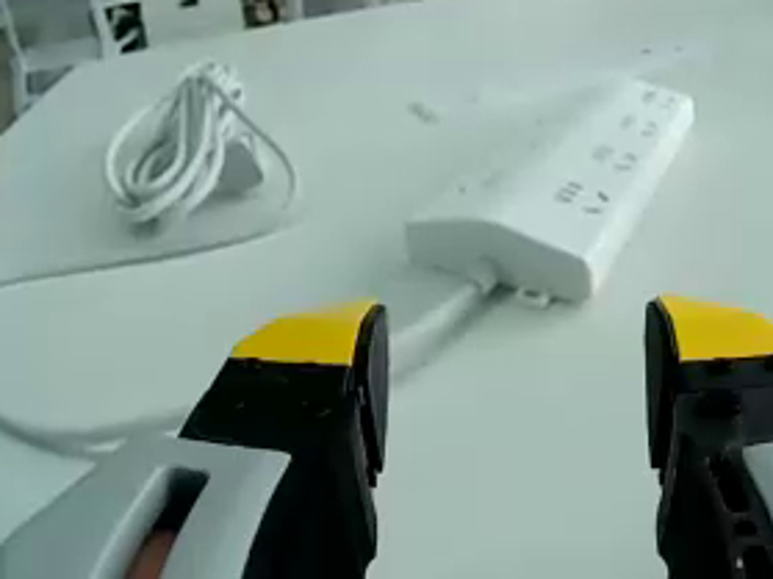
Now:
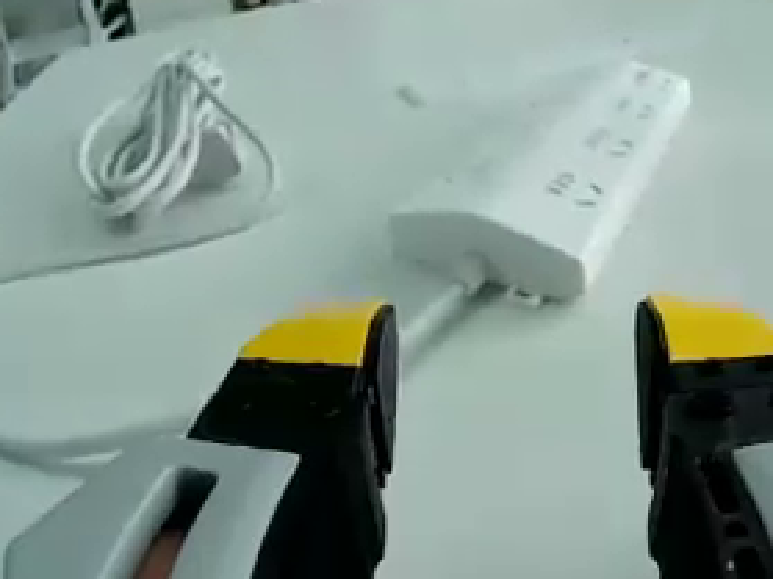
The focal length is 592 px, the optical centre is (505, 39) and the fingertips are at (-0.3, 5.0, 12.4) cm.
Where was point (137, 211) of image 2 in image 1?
[161, 216]
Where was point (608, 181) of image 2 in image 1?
[614, 191]
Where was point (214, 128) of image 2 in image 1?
[237, 139]
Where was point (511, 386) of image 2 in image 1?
[520, 381]
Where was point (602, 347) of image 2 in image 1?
[609, 347]
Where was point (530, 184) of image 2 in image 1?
[540, 193]
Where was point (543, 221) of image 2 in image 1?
[552, 227]
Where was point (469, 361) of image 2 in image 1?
[479, 359]
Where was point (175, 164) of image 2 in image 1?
[200, 172]
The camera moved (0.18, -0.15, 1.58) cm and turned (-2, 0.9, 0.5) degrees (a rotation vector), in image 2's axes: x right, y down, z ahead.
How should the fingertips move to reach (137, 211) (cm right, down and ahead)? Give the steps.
Match in image 1: (161, 216)
Lens distortion: too large to triangulate
Estimated depth ≈ 26.4 cm
Right of the camera ≈ -19.8 cm
Down from the camera ≈ 9.3 cm
Offset = (right, down, depth) − fingertips = (-19.8, 9.3, 26.4) − (-0.3, 5.0, 12.4) = (-19.5, 4.3, 14.0) cm
Between the fingers? no
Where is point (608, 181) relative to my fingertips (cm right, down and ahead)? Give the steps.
Match in image 1: (614, 191)
Lens distortion: too large to triangulate
Estimated depth ≈ 25.6 cm
Right of the camera ≈ 4.6 cm
Down from the camera ≈ 6.3 cm
Offset = (right, down, depth) − fingertips = (4.6, 6.3, 25.6) − (-0.3, 5.0, 12.4) = (4.9, 1.3, 13.2) cm
Between the fingers? no
